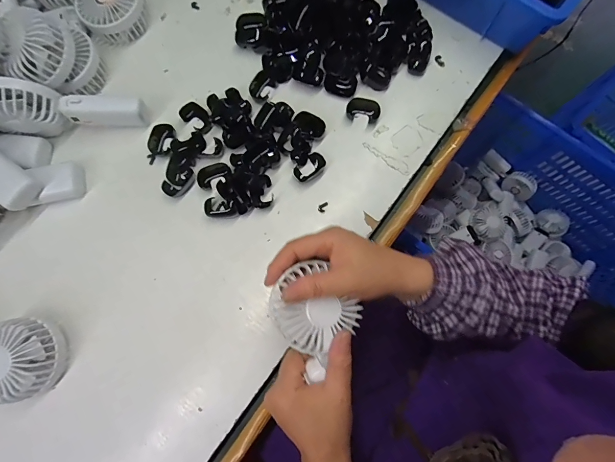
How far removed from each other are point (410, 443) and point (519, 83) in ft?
6.17

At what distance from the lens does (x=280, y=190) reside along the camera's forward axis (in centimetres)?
42.2

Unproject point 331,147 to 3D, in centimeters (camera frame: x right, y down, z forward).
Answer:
(3.1, -10.7, 43.4)

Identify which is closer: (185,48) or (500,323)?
(500,323)

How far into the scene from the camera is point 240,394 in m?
0.38

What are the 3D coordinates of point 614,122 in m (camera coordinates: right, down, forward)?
(1.133, -0.399, 1.240)

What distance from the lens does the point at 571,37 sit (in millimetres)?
1390

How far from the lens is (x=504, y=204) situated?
3.252ft

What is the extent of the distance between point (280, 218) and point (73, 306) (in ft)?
0.89

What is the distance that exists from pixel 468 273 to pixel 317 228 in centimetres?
17.6

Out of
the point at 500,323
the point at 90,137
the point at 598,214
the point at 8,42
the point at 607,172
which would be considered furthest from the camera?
the point at 598,214

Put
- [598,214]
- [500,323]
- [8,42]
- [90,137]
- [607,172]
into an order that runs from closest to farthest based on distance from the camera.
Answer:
[500,323] → [8,42] → [90,137] → [607,172] → [598,214]

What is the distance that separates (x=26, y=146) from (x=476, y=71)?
0.60 meters

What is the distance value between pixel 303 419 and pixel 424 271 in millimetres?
172

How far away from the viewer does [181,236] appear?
0.42 meters

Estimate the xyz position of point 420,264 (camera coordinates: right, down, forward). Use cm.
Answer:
(10.9, 3.2, 32.4)

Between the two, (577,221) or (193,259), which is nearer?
(193,259)

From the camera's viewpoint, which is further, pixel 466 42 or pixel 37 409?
pixel 466 42

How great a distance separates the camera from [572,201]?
3.405 feet

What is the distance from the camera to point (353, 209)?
42.0cm

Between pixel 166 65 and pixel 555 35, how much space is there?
1.64m

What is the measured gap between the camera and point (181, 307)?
16.04 inches

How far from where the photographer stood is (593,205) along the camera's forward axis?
98.8 cm
